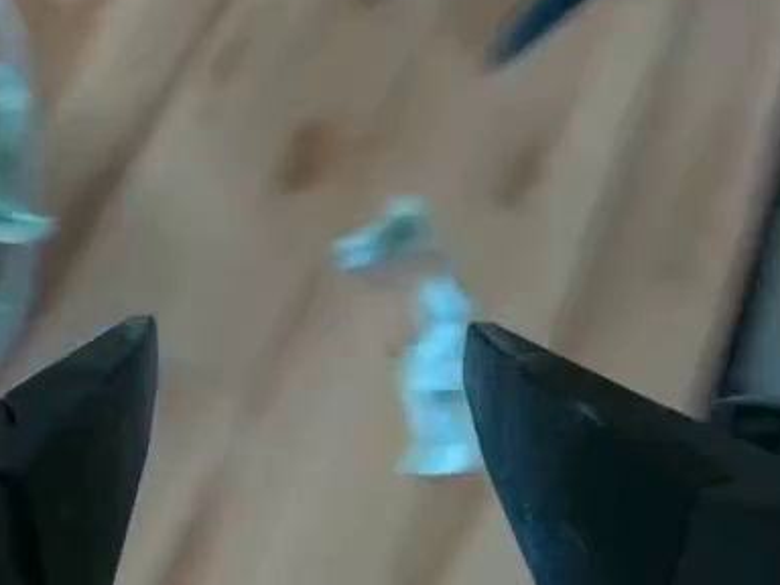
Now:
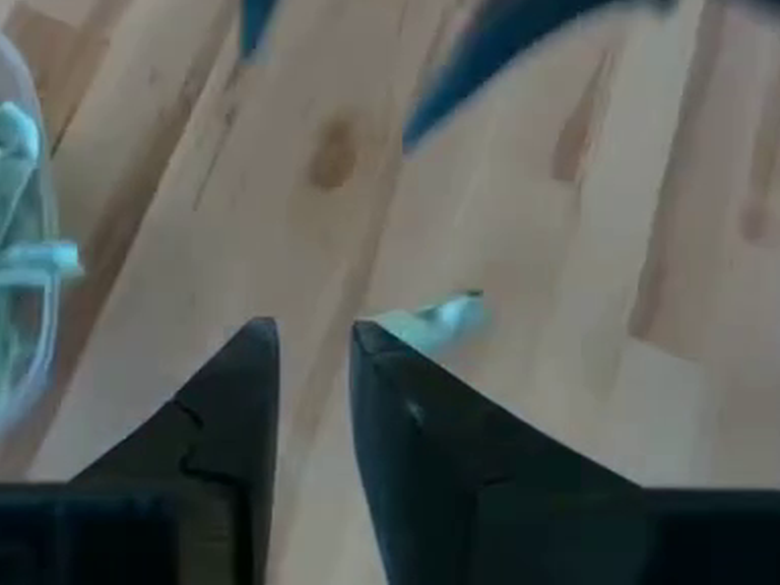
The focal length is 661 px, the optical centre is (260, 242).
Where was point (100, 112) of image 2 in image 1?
[85, 87]
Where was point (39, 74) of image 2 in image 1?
[33, 38]
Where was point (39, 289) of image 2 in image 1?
[10, 250]
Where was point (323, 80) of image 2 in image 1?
[302, 82]
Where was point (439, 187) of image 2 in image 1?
[399, 196]
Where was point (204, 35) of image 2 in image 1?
[192, 25]
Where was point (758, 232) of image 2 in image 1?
[680, 270]
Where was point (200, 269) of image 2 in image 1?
[166, 248]
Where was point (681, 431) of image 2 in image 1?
hidden
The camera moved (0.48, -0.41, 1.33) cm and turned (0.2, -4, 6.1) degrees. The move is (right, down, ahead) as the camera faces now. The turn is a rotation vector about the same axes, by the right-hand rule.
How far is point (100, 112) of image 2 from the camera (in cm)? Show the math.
Same point in image 1: (85, 87)
Lens distortion: small
Corrected for the turn = (85, 87) rotated by (-0.2, 4, -6.1) degrees = (119, 109)
Parallax in x = 119 - 100 = 19 px
Pixels from centre = 119 - 260 = -141 px
Depth = (focal length · move right - pixels from centre · move ahead) / parallax = (661 · 0.48 - (-141) · 1.33) / 19 = (317.28 - (-187.53)) / 19 = 504.81 / 19 = 26.6 cm
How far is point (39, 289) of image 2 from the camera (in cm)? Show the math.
Same point in image 1: (10, 250)
Lens distortion: small
Corrected for the turn = (10, 250) rotated by (-0.2, 4, -6.1) degrees = (64, 276)
Parallax in x = 64 - 39 = 25 px
Pixels from centre = 64 - 260 = -196 px
Depth = (focal length · move right - pixels from centre · move ahead) / parallax = (661 · 0.48 - (-196) · 1.33) / 25 = (317.28 - (-260.68)) / 25 = 577.96 / 25 = 23.1 cm
